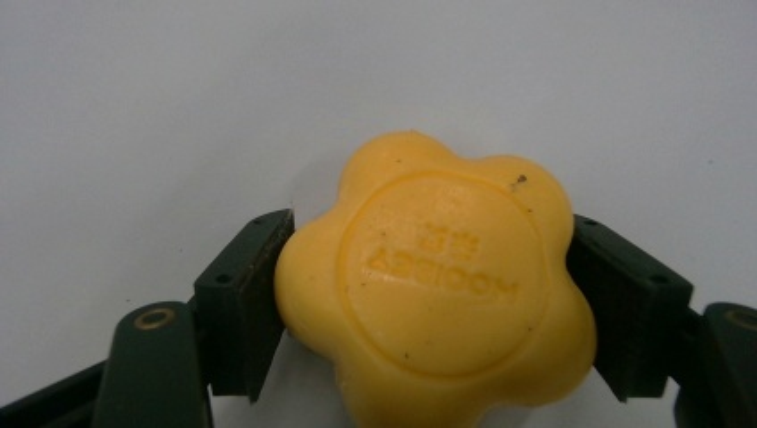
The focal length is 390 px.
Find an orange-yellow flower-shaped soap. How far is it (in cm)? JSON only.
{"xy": [429, 296], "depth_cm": 6.1}
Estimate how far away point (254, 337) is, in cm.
7.0
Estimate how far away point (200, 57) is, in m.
0.128
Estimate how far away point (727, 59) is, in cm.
12.5
